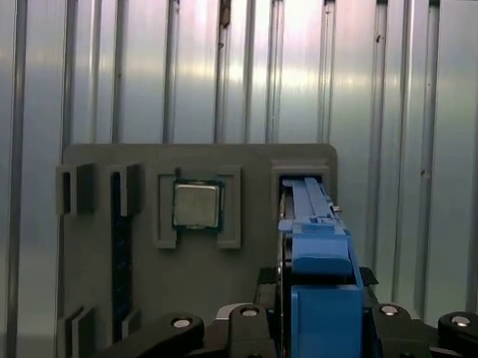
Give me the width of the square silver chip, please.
approximately 3.4 cm
